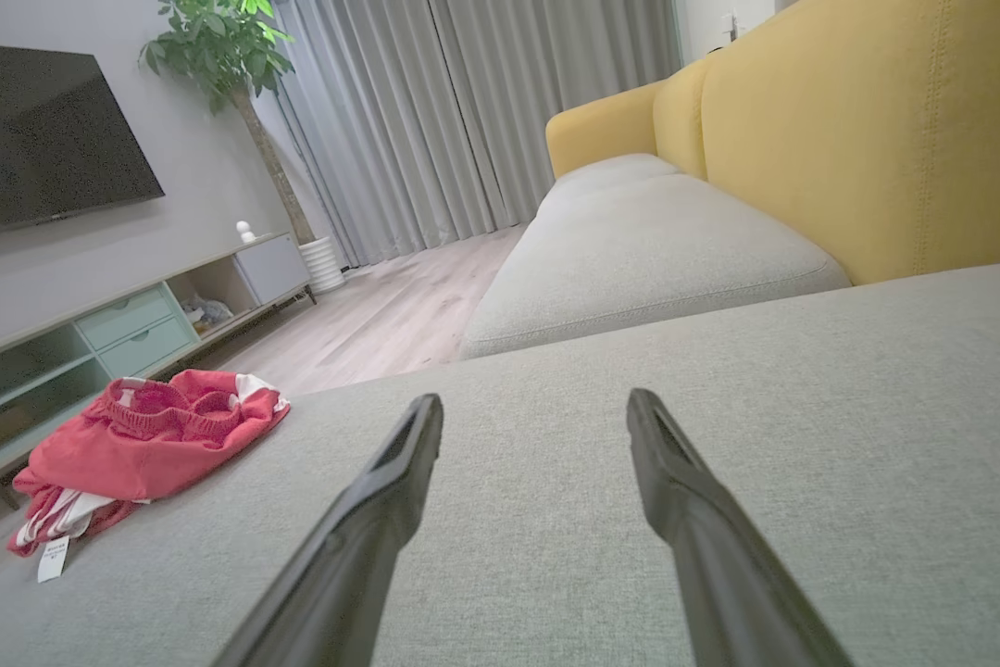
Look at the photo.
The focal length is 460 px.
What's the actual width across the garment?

Somewhere near 0.108 m.

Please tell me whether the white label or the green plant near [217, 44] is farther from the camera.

The green plant sits farther back.

